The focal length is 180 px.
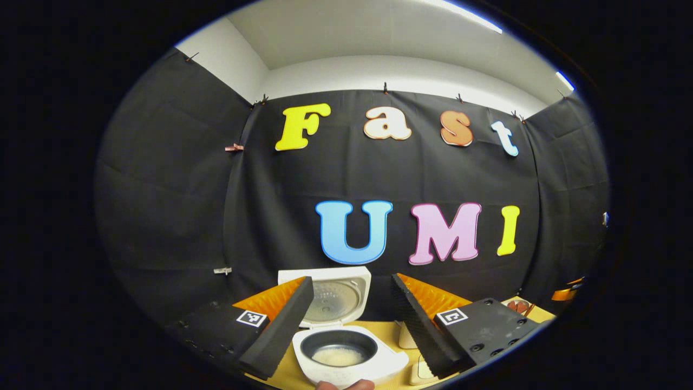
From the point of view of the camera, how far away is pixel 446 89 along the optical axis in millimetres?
846

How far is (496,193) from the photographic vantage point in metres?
0.654

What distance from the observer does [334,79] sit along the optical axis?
92.6 centimetres

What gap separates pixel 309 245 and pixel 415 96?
1.107 metres

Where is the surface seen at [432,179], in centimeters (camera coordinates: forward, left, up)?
(72.0, -38.6, 9.2)

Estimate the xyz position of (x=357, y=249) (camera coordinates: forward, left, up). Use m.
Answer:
(0.693, -0.042, -0.247)

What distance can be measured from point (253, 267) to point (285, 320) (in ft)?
2.739

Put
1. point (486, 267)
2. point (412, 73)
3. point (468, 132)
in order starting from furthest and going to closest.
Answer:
point (412, 73), point (468, 132), point (486, 267)

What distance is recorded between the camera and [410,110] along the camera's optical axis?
0.816 meters

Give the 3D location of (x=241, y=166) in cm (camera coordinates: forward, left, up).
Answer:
(80.9, 57.9, 19.2)

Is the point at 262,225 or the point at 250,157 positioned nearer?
the point at 262,225

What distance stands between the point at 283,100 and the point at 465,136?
1117 millimetres

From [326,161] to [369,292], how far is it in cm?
70.5

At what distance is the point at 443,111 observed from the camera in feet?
2.566

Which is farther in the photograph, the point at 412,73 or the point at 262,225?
the point at 412,73

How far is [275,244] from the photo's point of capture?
72.5 cm

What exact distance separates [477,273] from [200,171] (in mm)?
1442

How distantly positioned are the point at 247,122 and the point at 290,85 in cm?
45.0

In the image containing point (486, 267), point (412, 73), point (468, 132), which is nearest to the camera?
point (486, 267)

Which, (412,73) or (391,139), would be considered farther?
(412,73)

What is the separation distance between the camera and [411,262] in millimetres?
655

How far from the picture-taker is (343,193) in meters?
0.749

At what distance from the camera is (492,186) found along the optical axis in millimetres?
664
